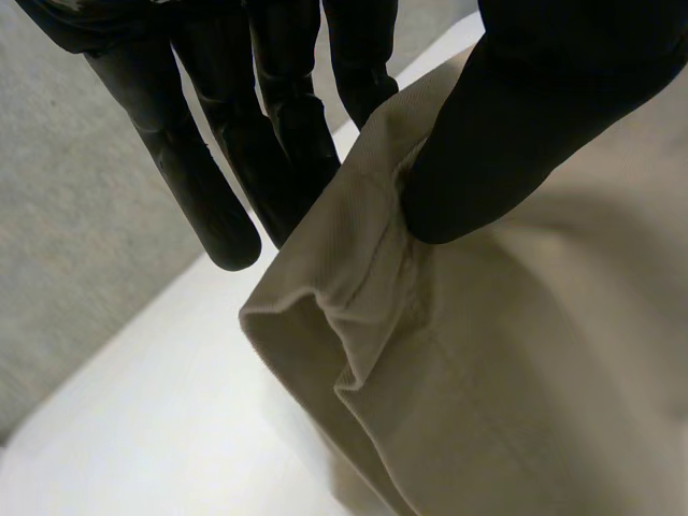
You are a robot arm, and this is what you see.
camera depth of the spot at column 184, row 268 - 76 centimetres
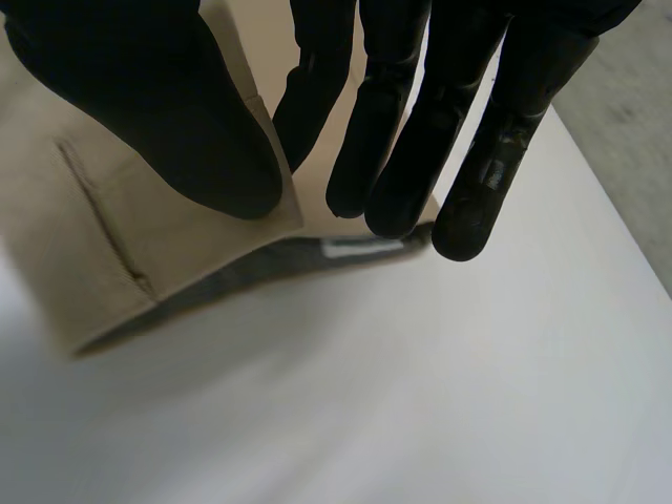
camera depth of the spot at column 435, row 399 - 28 centimetres
